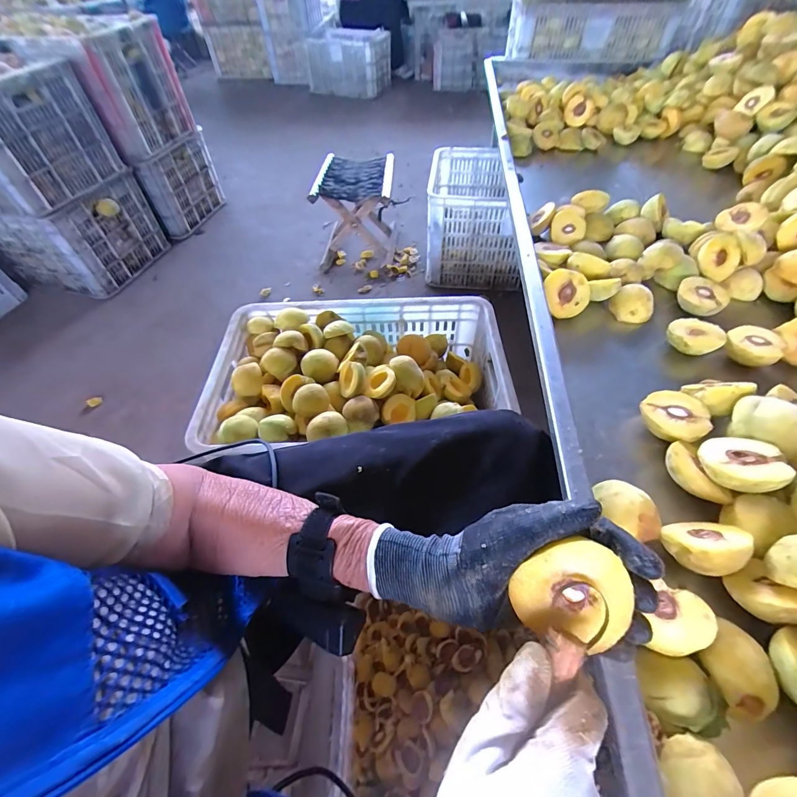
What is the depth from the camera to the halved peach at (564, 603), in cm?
23.2
